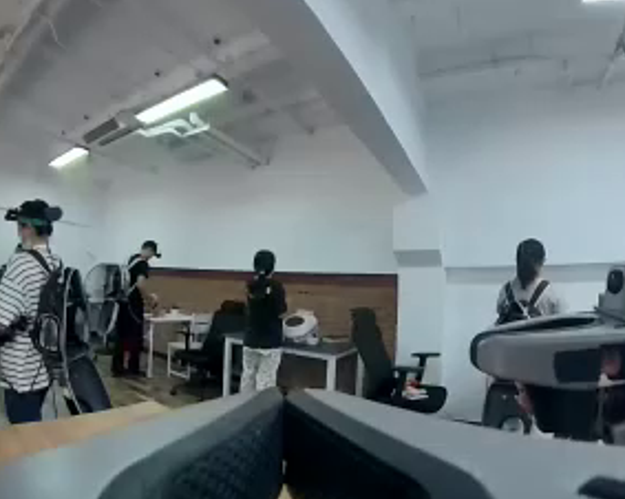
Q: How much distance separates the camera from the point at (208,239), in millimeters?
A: 4377 mm.
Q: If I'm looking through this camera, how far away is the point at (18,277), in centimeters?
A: 119.3 cm.
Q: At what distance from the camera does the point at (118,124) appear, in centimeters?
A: 302.6 cm.
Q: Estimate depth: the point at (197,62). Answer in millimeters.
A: 2805 mm.
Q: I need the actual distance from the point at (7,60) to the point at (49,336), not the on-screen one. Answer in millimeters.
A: 3386 mm.
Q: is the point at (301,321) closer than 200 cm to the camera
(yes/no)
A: No.
